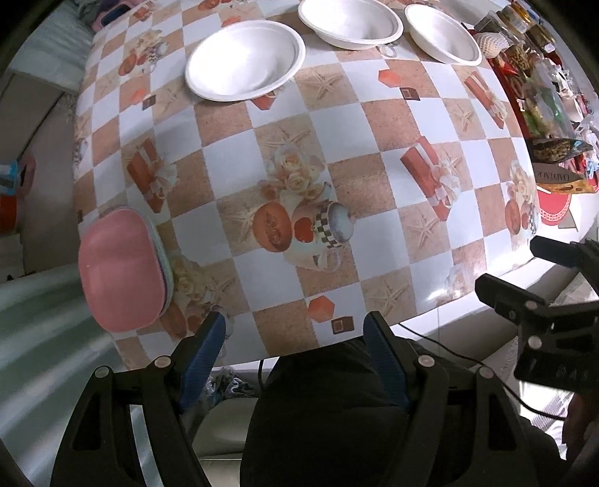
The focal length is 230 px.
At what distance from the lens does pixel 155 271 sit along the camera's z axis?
0.673ft

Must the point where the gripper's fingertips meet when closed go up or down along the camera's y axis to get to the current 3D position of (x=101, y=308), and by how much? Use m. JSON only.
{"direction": "down", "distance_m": 0.032}

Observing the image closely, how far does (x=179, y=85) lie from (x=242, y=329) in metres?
0.316

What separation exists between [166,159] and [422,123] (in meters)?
0.302

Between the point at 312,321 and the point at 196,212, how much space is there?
0.172 metres

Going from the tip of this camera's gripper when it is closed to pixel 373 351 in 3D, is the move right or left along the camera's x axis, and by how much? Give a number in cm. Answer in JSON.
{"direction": "right", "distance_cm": 3.6}

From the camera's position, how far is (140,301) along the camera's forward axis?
21.3cm

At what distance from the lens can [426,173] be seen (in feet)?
0.707

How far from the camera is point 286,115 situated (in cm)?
21.2

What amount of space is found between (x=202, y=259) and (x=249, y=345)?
11.2cm

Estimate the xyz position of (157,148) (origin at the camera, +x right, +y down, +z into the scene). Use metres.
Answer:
(-0.165, -0.129, 0.220)

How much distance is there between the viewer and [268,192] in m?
0.226

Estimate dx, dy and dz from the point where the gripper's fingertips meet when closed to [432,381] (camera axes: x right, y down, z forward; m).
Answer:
(0.046, 0.007, -0.073)

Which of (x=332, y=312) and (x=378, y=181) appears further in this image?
(x=332, y=312)

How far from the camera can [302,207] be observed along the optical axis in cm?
22.7

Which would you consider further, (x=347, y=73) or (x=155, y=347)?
(x=155, y=347)

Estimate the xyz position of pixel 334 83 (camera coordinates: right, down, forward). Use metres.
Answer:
(0.046, -0.194, 0.204)

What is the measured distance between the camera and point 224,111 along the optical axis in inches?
8.36

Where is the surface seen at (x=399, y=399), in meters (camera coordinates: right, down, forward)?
(0.036, 0.050, 0.062)

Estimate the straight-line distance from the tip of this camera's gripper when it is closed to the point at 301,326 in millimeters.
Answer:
121

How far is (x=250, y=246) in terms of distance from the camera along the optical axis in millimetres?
234

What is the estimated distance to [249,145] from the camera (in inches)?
8.60

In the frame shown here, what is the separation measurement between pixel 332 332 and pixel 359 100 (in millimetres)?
263

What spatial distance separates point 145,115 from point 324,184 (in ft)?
0.823
